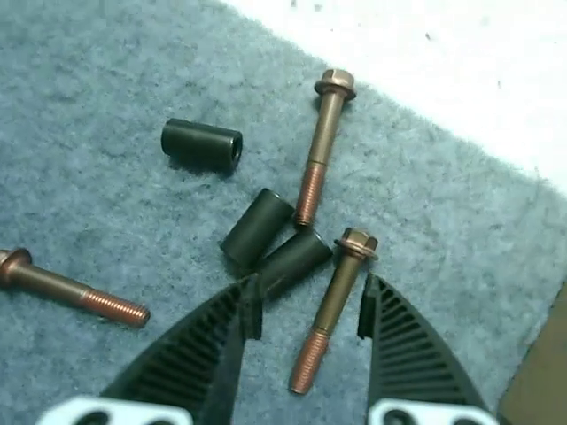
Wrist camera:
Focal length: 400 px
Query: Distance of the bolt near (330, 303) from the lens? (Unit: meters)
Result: 0.174 m
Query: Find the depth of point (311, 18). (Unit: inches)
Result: 8.2 in
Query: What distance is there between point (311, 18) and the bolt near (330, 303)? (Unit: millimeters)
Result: 146 mm
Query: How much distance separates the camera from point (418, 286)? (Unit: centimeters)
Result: 18.0 cm
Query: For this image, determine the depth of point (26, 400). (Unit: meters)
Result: 0.185 m
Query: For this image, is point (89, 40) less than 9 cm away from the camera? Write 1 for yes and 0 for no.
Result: 0
